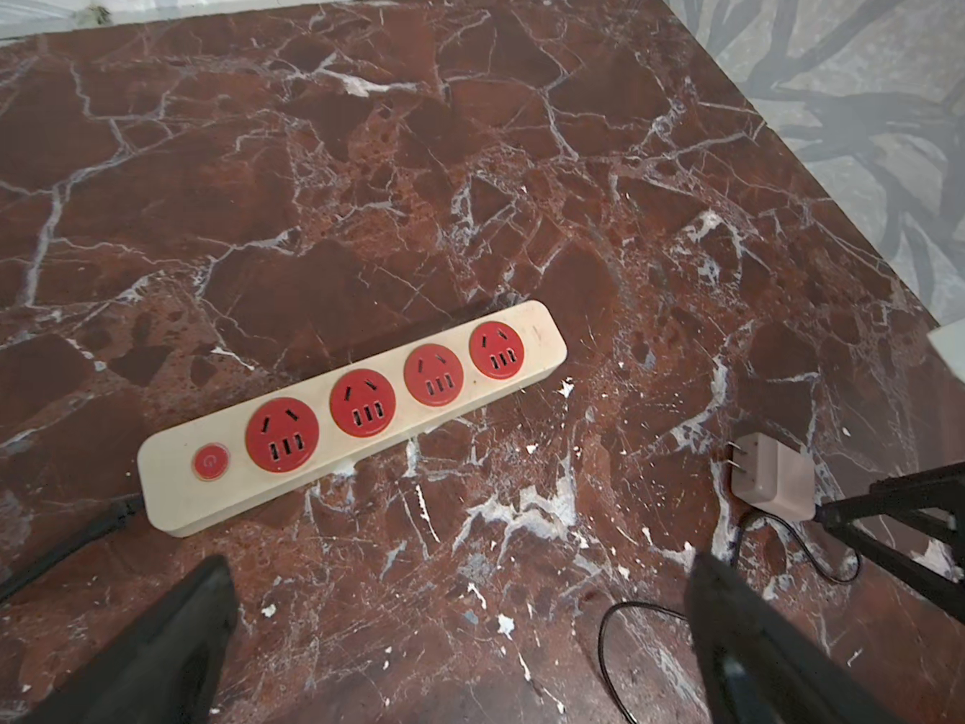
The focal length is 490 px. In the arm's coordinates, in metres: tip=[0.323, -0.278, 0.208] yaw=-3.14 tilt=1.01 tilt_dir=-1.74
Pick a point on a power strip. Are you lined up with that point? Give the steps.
Power strip: pixel (351, 410)
Going straight down, the gripper lands at: (361, 592)
Gap right in the picture ≈ -0.017 m
Gap up in the picture ≈ 0.082 m
Picture right, in the arm's axes = (cos(yaw), sin(yaw)) = (cos(-3.14), sin(-3.14)) = (-1.000, -0.002)
Picture up, in the arm's axes = (-sin(yaw), cos(yaw)) = (0.002, -1.000)
Move = gap right * picture right + gap up * picture up = -0.017 * (-1.000, -0.002) + 0.082 * (0.002, -1.000) = (0.017, -0.082) m
New position = tip + move = (0.323, -0.278) + (0.017, -0.082) = (0.340, -0.360) m
Distance to move = sqrt(0.017^2 + (-0.082)^2) = 0.084 m
Lined up (within 0.02 m)? 0.084 >= 0.02, so no
